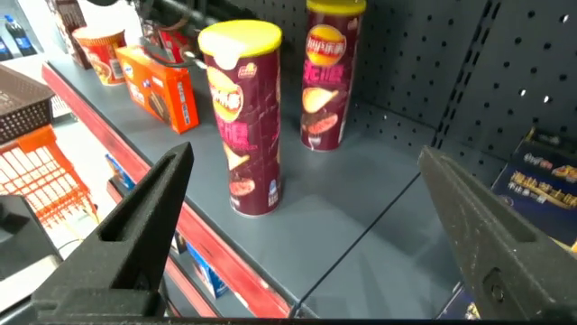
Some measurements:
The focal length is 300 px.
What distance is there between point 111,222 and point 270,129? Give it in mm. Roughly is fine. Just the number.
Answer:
226
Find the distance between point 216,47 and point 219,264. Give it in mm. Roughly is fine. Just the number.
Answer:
242
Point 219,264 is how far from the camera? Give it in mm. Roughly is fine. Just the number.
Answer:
351
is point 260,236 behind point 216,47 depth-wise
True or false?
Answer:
True.
